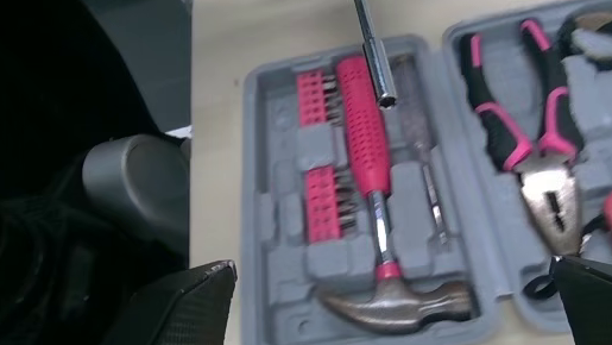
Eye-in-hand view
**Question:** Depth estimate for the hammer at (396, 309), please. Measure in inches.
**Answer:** The camera is separated from the hammer at (396, 309) by 8.6 inches.

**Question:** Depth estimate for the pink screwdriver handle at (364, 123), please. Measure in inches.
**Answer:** The camera is separated from the pink screwdriver handle at (364, 123) by 10.5 inches.

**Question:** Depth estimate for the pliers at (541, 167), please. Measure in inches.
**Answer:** The camera is separated from the pliers at (541, 167) by 9.3 inches.

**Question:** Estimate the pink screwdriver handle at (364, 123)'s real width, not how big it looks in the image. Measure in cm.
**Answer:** Measured across, the pink screwdriver handle at (364, 123) comes to 2.2 centimetres.

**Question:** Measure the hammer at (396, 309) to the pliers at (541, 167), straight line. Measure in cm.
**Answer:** The pliers at (541, 167) lies at a distance from the hammer at (396, 309) of about 10.4 centimetres.

